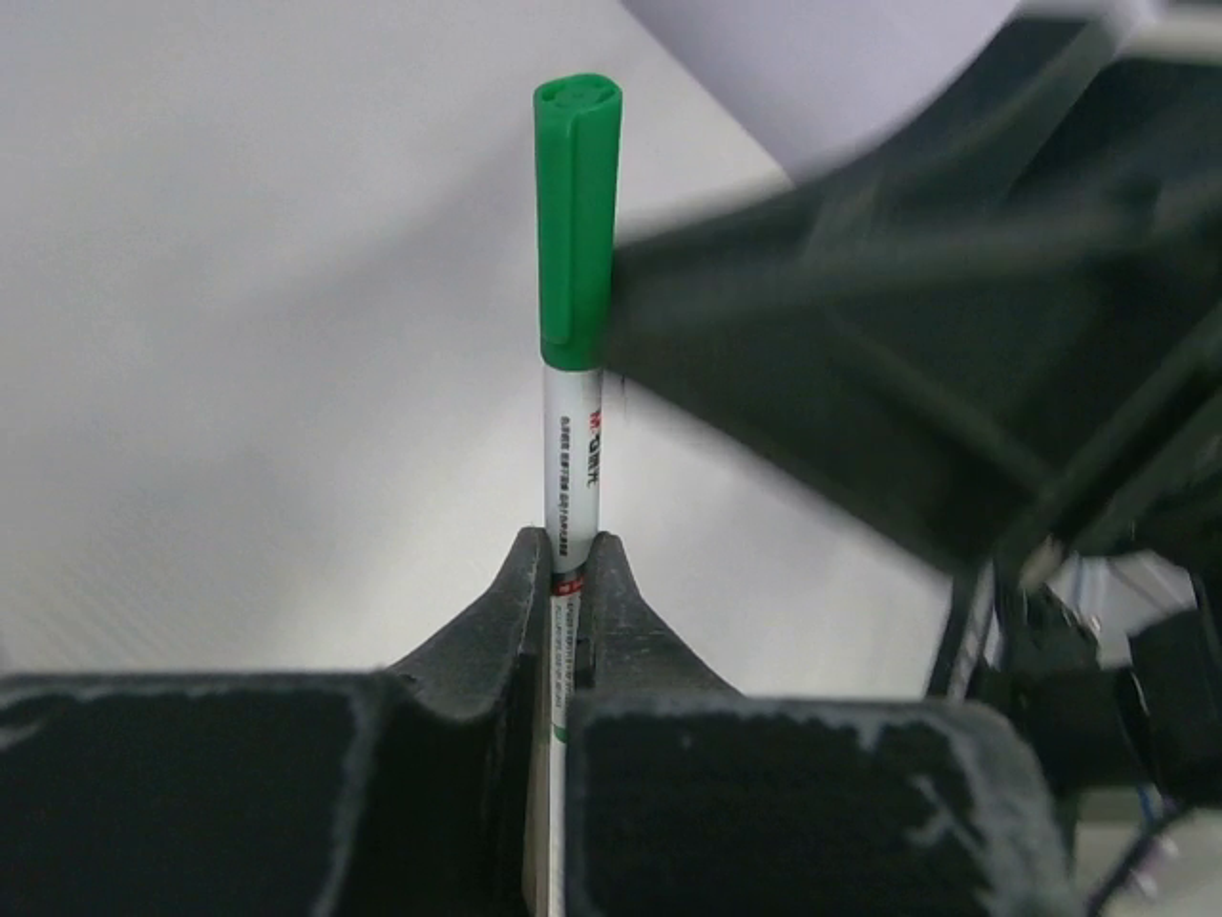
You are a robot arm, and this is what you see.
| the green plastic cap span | 41 millimetres. |
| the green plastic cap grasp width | 11 millimetres. |
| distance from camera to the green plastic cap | 96 millimetres. |
